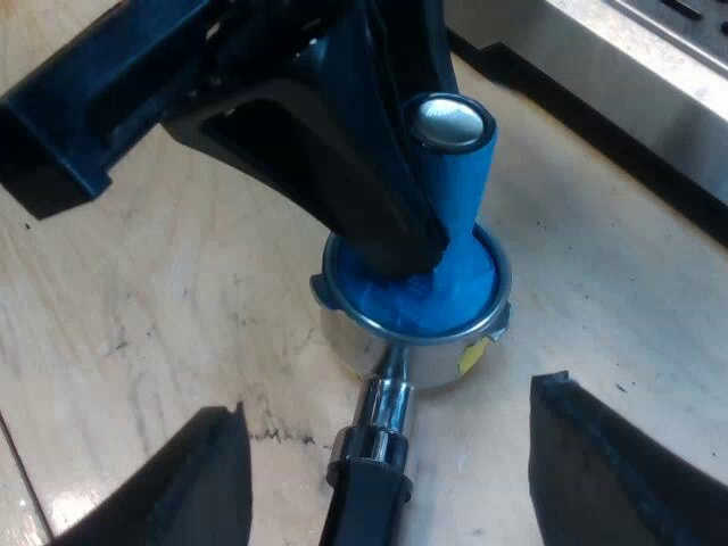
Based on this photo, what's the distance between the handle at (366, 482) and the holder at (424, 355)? About 40 mm.
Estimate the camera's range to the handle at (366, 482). About 195 mm.
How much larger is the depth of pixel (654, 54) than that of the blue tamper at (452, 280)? About 35 mm.
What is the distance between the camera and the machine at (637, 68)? About 247 mm.
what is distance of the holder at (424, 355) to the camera About 208 mm.
